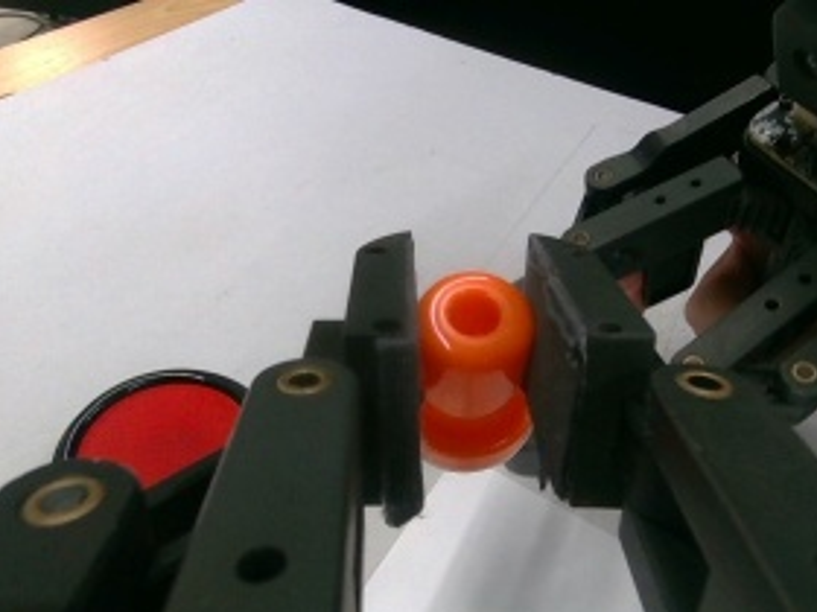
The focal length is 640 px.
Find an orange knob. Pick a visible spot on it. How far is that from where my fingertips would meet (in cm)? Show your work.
Where the fingertips would meet: pixel (453, 322), depth ≈ 10.8 cm
Orange knob: pixel (474, 313), depth ≈ 10.3 cm
Forward = object depth - fingertip depth = 10.3 - 10.8 = -0.5 cm
Right of the fingertips ≈ 0.3 cm
Down from the fingertips ≈ -0.1 cm
Straight-line distance = √(forward² + right² + down²) = √((-0.5)² + 0.3² + (-0.1)²) = 0.6 cm
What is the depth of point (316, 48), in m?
0.46
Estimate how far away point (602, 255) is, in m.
0.17
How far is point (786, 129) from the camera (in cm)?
15.8
